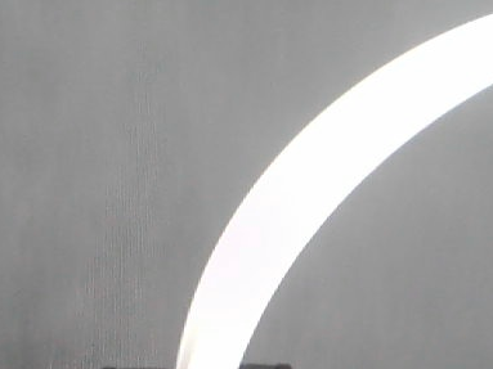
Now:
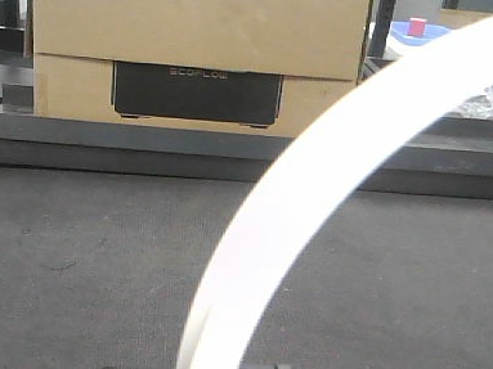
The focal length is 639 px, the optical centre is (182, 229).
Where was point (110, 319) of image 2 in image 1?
[89, 131]
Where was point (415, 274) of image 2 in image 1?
hidden
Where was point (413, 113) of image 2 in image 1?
moved
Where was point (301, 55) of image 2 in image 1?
out of view
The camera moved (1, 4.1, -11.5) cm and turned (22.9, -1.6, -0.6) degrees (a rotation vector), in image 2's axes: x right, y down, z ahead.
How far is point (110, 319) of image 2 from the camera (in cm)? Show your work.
Match in image 1: (89, 131)
Lens distortion: small
Corrected for the turn = (89, 131) rotated by (-22.9, 1.6, 0.6) degrees = (105, 389)
Disparity in y = 389 − 319 = 70 px
Pixels from centre = 389 − 229 = 160 px
Depth = (focal length × move down − pixels from centre × move ahead) / disparity = (639 × 4.1 − 160 × (-11.5)) / 70 = (2619.9 − (-1840)) / 70 = 4459.9 / 70 = 63.7 cm
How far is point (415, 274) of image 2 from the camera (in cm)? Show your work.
Match in image 1: hidden, so can't triangulate
Estimated depth ≈ 75.8 cm
